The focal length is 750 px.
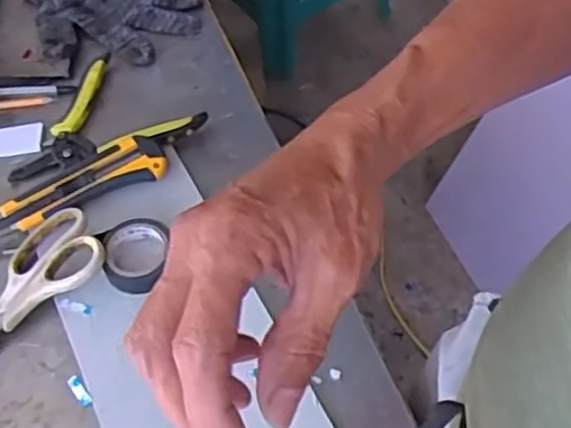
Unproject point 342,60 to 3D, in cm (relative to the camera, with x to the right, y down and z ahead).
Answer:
(13.3, -36.0, 174.5)

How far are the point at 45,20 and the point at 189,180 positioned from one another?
0.257 m

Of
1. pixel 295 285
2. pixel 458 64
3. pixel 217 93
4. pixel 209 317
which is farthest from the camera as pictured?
pixel 217 93

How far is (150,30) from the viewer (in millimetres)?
744

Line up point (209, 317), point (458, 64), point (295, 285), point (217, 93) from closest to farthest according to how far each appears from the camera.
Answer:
point (209, 317)
point (295, 285)
point (458, 64)
point (217, 93)

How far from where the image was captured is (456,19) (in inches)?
13.68

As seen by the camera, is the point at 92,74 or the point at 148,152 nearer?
the point at 148,152

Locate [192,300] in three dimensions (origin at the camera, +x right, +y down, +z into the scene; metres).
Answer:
(-0.033, 0.031, 0.269)

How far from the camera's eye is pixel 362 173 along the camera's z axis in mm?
305

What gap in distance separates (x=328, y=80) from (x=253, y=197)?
1497 millimetres

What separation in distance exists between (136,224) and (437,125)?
1.024ft

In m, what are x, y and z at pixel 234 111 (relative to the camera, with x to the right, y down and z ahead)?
(-0.046, -0.093, 0.676)

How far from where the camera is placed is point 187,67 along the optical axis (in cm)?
71.6

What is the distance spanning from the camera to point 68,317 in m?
0.566

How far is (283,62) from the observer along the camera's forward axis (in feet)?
5.524

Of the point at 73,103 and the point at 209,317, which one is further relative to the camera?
the point at 73,103

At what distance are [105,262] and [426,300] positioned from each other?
3.054 ft

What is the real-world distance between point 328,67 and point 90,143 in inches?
45.71

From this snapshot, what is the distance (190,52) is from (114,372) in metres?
0.333

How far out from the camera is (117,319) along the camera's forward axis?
56.3 cm

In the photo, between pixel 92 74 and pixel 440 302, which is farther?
pixel 440 302

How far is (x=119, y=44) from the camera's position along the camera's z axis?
2.404ft

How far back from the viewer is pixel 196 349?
0.261 meters
